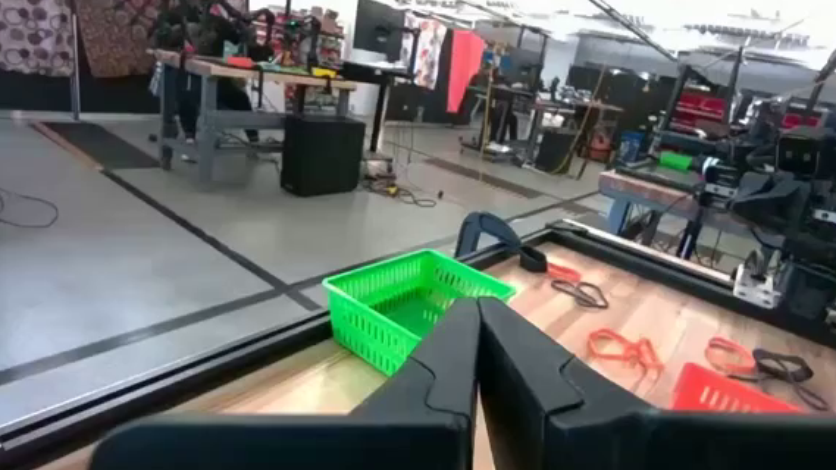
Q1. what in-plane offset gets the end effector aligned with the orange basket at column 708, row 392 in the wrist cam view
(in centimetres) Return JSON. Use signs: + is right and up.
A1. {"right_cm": 20.4, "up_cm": -18.7}

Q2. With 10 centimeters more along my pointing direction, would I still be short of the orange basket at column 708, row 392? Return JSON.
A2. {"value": true}

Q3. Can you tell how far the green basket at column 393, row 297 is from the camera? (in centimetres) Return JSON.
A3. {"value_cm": 47.3}

